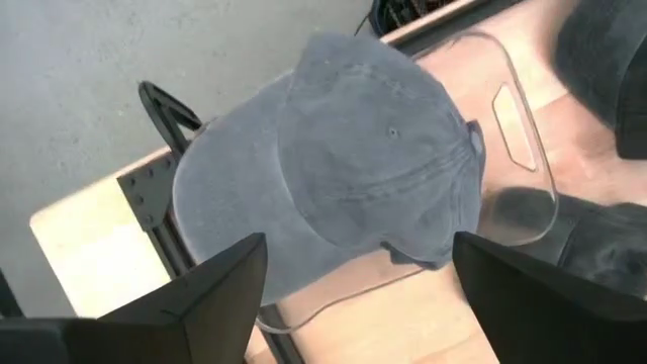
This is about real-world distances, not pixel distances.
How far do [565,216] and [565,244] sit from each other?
0.031m

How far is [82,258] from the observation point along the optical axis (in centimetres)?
33.8

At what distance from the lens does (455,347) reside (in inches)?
13.82

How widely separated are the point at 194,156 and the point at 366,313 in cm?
24.0

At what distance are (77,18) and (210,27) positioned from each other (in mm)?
476

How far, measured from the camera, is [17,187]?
3.751 feet

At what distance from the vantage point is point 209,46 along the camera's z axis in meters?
1.175

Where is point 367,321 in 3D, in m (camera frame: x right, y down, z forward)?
(0.044, 0.144, 0.348)

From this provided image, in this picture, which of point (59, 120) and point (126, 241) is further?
point (59, 120)

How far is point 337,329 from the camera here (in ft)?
1.138

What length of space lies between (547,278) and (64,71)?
1529mm

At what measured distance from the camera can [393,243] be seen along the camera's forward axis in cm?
22.9

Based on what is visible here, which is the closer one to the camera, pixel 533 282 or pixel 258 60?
pixel 533 282

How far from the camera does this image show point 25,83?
45.46 inches

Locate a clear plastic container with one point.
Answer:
(518, 152)

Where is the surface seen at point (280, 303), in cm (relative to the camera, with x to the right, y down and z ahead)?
(-4.8, 12.4, 34.5)

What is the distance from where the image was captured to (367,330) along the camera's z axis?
0.348 metres

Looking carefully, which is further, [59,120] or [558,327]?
[59,120]
